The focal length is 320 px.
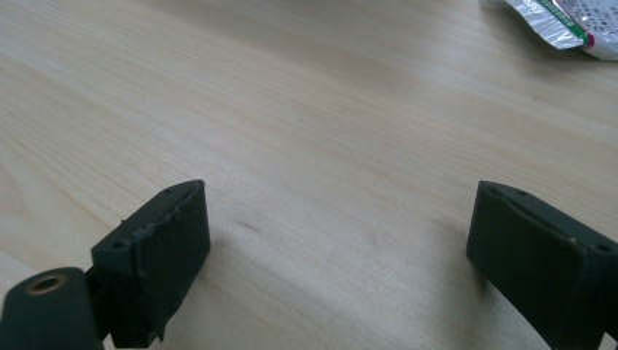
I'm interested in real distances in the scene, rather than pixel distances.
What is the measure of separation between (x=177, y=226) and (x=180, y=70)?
97mm

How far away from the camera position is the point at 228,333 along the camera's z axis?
89 millimetres

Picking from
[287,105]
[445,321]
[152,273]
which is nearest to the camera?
[152,273]

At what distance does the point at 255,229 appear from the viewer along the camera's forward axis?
4.10 inches

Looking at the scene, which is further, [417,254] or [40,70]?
[40,70]

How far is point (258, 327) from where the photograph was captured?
0.090m

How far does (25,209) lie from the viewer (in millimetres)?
108

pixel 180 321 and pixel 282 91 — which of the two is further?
pixel 282 91

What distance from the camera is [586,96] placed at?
0.132 meters

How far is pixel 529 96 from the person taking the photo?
0.435 ft

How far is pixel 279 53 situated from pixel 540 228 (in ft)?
0.404

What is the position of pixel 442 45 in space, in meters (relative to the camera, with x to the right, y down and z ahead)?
(0.063, -0.061, 0.149)

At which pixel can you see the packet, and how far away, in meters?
(566,22), 0.135 meters

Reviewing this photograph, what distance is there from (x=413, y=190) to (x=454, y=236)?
0.020 m

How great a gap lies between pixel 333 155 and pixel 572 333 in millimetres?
81

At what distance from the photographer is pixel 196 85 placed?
0.137m

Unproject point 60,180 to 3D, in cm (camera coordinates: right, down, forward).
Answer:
(-9.0, 0.2, 11.4)

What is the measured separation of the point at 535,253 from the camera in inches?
2.56
